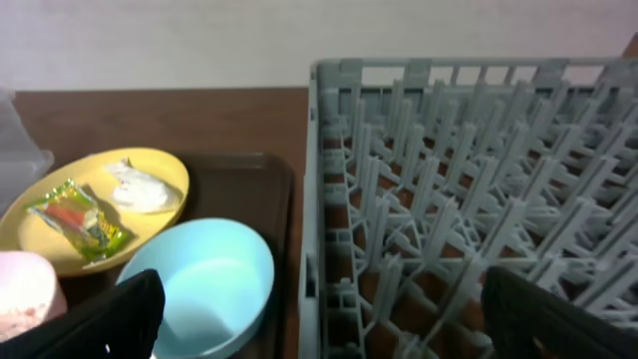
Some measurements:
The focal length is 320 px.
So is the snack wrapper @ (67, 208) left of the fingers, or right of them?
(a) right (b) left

(b) left

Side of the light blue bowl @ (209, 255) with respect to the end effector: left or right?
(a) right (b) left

(b) left

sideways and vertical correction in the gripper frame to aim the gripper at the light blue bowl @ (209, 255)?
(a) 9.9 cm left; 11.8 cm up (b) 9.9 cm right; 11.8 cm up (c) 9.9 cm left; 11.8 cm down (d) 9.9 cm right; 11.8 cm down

(c) 9.9 cm left; 11.8 cm down

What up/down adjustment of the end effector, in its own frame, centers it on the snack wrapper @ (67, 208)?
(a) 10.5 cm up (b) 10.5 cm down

(b) 10.5 cm down

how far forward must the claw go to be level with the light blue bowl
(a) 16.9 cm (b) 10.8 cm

(a) 16.9 cm

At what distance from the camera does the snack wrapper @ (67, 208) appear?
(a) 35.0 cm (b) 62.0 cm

(a) 35.0 cm

